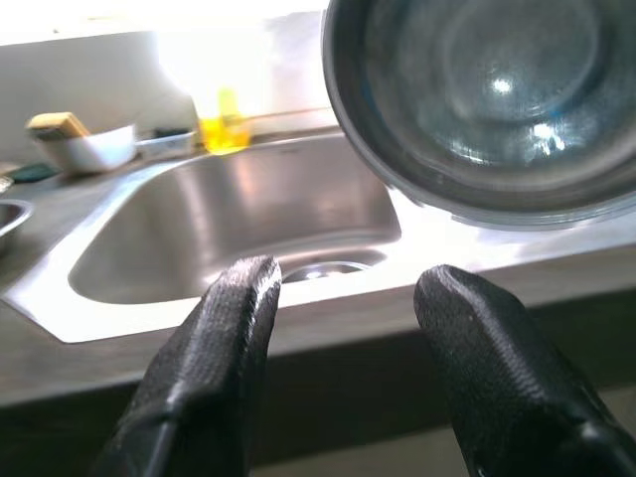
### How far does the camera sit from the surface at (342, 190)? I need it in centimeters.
68.1 cm

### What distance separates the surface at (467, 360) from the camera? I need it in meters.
0.074 m

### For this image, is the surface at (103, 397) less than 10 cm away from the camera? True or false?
false

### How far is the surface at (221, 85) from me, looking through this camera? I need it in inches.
23.3 in

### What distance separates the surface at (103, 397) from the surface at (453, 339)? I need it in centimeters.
17.5 cm

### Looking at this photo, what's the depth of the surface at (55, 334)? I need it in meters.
0.227 m

